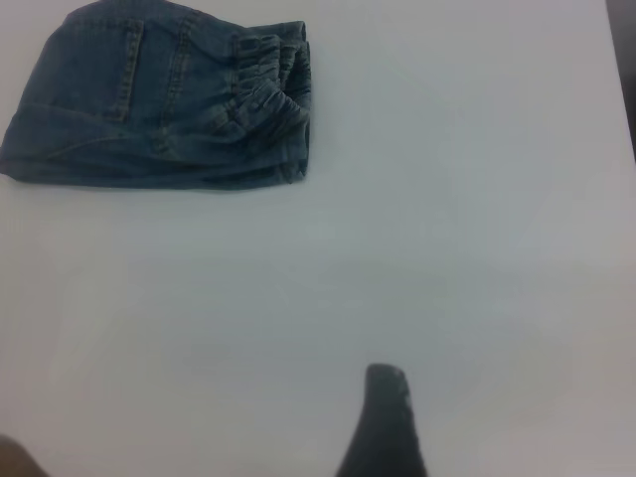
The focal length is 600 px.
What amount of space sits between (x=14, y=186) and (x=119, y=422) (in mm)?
240

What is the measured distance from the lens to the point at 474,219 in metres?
0.496

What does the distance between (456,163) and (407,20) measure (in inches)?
7.71

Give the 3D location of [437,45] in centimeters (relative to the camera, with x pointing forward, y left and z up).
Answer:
(61.1, -12.5, 20.0)

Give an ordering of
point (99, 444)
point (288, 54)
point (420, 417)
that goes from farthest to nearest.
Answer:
point (288, 54)
point (99, 444)
point (420, 417)

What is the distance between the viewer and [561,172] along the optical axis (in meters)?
0.521

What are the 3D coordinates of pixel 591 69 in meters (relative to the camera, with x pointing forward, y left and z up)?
(0.589, -0.269, 0.169)

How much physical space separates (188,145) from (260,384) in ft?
0.671

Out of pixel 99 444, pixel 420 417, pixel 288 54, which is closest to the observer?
pixel 420 417

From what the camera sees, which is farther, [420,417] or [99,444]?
[99,444]

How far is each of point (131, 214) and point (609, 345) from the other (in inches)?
15.01

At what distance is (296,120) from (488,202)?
0.173 meters

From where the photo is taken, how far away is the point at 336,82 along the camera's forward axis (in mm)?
586

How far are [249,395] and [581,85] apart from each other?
1.385 feet

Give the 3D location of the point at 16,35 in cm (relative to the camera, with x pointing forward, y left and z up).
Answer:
(64.6, 31.4, 22.1)

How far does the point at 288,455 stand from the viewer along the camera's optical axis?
15.64 inches

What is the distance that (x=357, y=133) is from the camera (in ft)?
1.801

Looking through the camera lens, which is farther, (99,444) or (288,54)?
(288,54)

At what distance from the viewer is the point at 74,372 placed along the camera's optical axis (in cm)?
43.2

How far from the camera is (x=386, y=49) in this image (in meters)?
0.610

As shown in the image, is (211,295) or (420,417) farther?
(211,295)

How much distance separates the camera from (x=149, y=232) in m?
0.493

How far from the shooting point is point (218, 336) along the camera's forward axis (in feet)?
1.449
